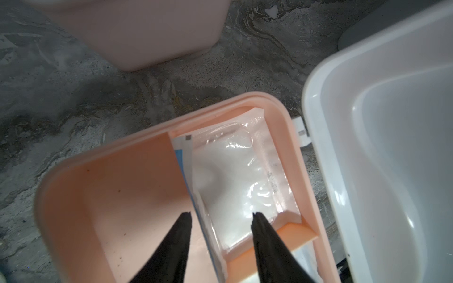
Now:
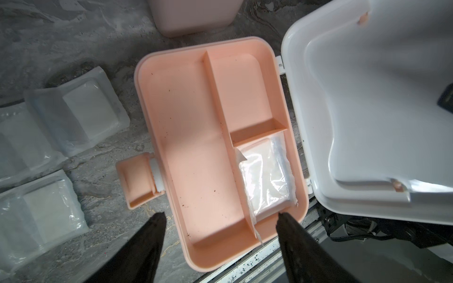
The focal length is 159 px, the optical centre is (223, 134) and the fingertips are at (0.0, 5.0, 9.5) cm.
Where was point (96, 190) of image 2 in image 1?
[41, 281]
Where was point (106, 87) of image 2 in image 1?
[46, 149]
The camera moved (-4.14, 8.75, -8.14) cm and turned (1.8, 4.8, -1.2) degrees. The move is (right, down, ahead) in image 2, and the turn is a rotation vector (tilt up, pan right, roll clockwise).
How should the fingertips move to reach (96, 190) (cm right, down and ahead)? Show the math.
In image 1: (41, 281)
Lens distortion: small
Corrected for the turn = (41, 281) rotated by (-1.8, -4.8, 1.2) degrees = (-4, 304)
Parallax in y = 304 − 190 = 114 px
Pixels from centre = 304 − 134 = 170 px
Depth = (focal length × move down − pixels from centre × move ahead) / parallax = (159 × 8.75 − 170 × (-8.14)) / 114 = (1391.25 − (-1383.8)) / 114 = 2775.05 / 114 = 24.3 cm
Right of the camera ≈ -19.5 cm
Down from the camera ≈ 8.1 cm
From the fingertips = (right, down, depth) − fingertips = (-19.5, 8.1, 24.3) − (0.0, 5.0, 9.5) = (-19.5, 3.1, 14.8) cm
Between the fingers? no
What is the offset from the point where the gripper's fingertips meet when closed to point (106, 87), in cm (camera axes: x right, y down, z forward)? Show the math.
In image 1: (46, 149)
Lens distortion: small
Corrected for the turn = (46, 149) rotated by (-1.8, -4.8, 1.2) degrees = (12, 152)
Parallax in x = 12 − 106 = -94 px
Pixels from centre = 12 − 223 = -211 px
Depth = (focal length × move right − pixels from centre × move ahead) / parallax = (159 × (-4.14) − (-211) × (-8.14)) / (-94) = (-658.26 − 1717.54) / (-94) = -2375.8 / (-94) = 25.3 cm
Right of the camera ≈ -18.6 cm
Down from the camera ≈ -7.0 cm
From the fingertips = (right, down, depth) − fingertips = (-18.6, -7.0, 25.3) − (0.0, 5.0, 9.5) = (-18.6, -12.0, 15.8) cm
Between the fingers? no
